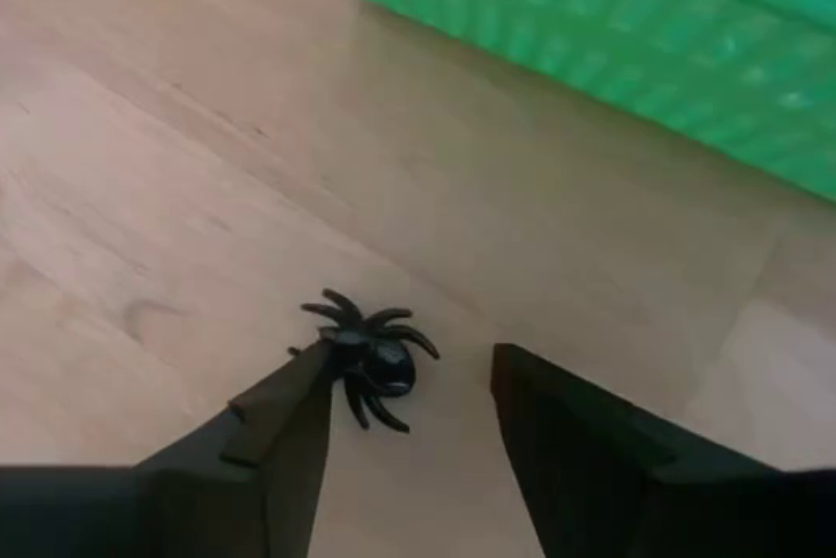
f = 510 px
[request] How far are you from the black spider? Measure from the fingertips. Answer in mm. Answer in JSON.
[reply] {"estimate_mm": 9}
